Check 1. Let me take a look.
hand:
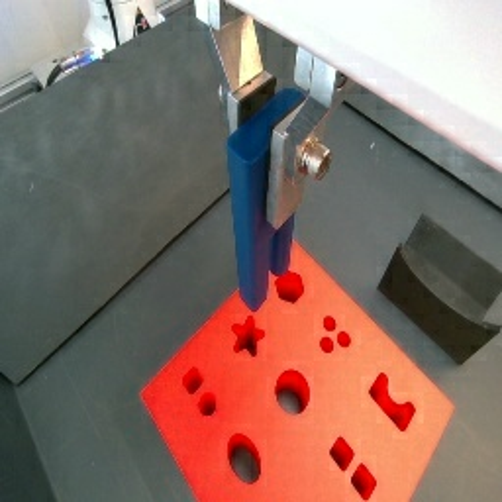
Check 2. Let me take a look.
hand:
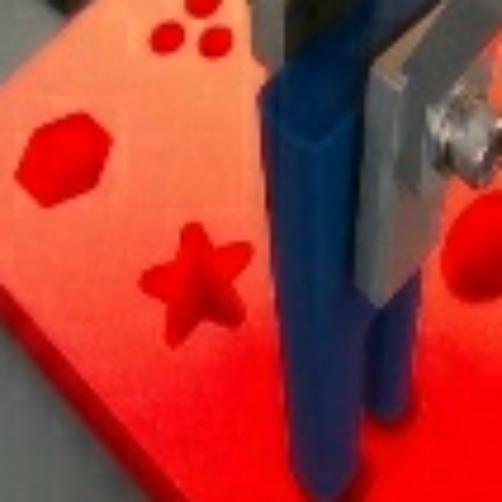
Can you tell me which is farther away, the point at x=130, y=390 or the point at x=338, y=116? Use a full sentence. Depth comparison of the point at x=130, y=390 and the point at x=338, y=116: the farther is the point at x=130, y=390.
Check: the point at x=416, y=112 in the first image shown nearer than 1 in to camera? no
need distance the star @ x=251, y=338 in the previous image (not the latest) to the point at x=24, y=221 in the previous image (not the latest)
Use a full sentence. The star @ x=251, y=338 in the previous image (not the latest) and the point at x=24, y=221 in the previous image (not the latest) are 11.4 in apart.
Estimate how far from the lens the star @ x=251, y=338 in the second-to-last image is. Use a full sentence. The star @ x=251, y=338 in the second-to-last image lies at roughly 14.7 in from the camera.
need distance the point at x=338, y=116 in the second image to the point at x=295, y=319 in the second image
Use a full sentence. In the real scene, the point at x=338, y=116 in the second image and the point at x=295, y=319 in the second image are separated by 1.4 in, point to point.
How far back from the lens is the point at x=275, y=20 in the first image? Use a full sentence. The estimated depth of the point at x=275, y=20 in the first image from the camera is 3.2 in.
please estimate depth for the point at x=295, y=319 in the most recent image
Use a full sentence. The camera is separated from the point at x=295, y=319 in the most recent image by 5.8 in.
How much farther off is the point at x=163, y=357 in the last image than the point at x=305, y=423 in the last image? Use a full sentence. The front-to-back separation from the point at x=305, y=423 in the last image back to the point at x=163, y=357 in the last image is 2.5 in.
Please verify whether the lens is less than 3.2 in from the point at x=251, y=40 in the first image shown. no
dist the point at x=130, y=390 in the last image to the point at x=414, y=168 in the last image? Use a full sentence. The vector from the point at x=130, y=390 in the last image to the point at x=414, y=168 in the last image has a length of 5.3 in.
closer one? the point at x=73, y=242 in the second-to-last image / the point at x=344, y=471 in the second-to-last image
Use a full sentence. Between the point at x=73, y=242 in the second-to-last image and the point at x=344, y=471 in the second-to-last image, the one that comes first in depth is the point at x=344, y=471 in the second-to-last image.
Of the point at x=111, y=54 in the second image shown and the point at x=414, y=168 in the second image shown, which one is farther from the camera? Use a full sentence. Comparing how far the point at x=414, y=168 in the second image shown and the point at x=111, y=54 in the second image shown are from the camera, the farther is the point at x=111, y=54 in the second image shown.
